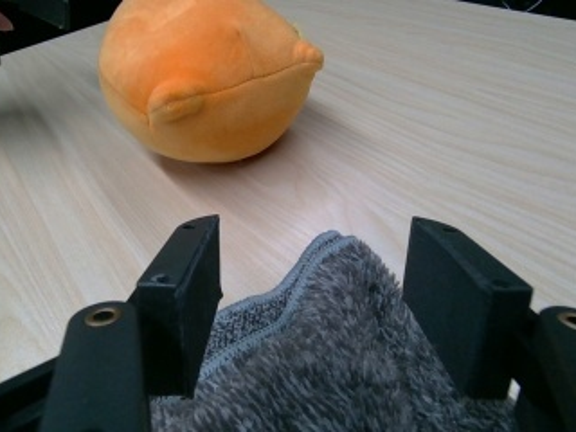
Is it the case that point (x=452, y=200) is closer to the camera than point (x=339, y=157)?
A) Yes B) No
A
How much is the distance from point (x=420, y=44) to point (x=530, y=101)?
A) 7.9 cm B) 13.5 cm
B
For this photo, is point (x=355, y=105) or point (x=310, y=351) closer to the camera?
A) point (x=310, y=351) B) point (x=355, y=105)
A
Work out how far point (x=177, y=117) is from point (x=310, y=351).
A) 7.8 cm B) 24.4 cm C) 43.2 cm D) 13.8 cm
D
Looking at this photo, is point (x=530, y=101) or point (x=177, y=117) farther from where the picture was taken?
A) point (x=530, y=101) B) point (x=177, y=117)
A
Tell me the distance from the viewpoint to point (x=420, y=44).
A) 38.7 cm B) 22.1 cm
A
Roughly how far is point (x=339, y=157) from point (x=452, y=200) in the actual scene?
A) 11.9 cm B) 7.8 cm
B
